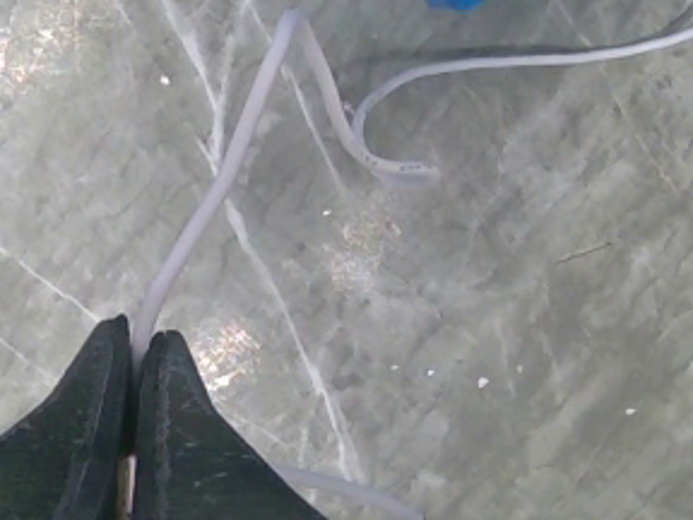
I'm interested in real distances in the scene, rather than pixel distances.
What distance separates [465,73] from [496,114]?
0.047ft

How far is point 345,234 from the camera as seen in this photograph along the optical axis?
0.269m

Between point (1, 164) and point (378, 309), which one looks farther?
point (378, 309)

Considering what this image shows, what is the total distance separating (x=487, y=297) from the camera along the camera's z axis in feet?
0.915

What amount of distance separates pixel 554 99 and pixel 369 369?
0.298ft

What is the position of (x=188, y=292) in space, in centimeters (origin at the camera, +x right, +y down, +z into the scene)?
(-4.5, 0.9, 26.7)

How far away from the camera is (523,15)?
0.849 ft

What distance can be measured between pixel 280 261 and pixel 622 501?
0.128 meters

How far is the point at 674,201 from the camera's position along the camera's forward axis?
0.278 meters

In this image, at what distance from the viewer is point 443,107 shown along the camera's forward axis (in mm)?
263

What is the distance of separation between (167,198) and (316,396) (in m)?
0.073

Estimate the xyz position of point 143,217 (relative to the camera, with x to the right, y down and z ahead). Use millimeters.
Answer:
(-57, -12, 260)

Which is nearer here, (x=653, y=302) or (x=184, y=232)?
(x=184, y=232)

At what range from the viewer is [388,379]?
282 millimetres

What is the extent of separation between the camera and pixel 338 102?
257mm

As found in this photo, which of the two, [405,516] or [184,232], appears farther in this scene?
[405,516]

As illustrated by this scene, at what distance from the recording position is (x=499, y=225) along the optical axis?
274 mm

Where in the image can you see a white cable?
[224, 162]
